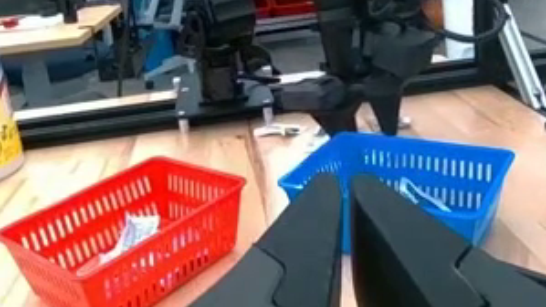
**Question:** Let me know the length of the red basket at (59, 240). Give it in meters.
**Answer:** Best guess, 0.156 meters.

